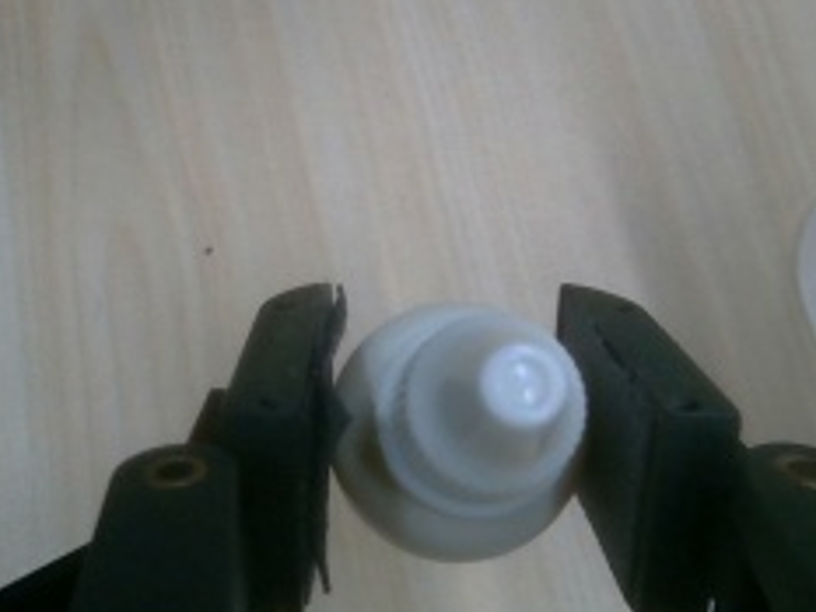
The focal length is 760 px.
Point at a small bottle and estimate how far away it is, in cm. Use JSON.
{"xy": [460, 382], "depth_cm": 7.6}
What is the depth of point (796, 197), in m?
0.179
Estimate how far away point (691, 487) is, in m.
0.072
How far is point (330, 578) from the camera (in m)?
0.155
